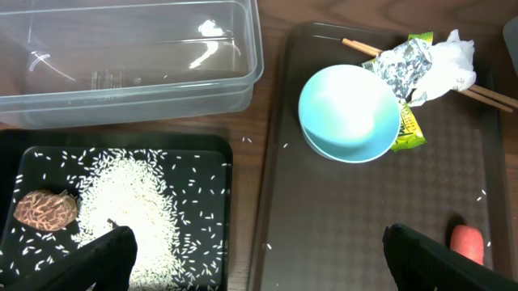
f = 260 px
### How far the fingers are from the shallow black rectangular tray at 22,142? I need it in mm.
360

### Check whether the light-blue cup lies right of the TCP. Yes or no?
Yes.

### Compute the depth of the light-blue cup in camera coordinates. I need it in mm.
345

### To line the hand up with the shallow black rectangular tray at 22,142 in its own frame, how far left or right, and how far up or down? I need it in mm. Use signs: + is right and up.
[-286, -61]

